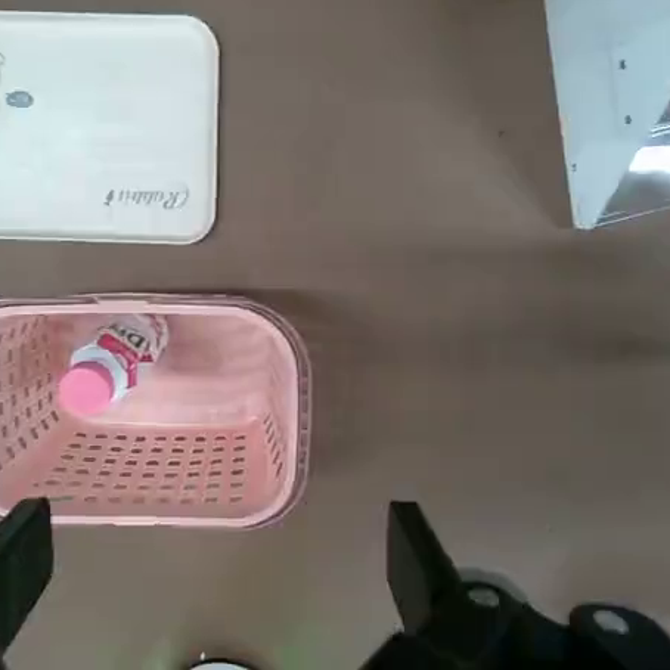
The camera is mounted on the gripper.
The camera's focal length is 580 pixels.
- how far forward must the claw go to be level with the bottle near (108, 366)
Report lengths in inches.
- 11.4 in ahead.
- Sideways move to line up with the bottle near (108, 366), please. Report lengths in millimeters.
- Roughly 110 mm left.
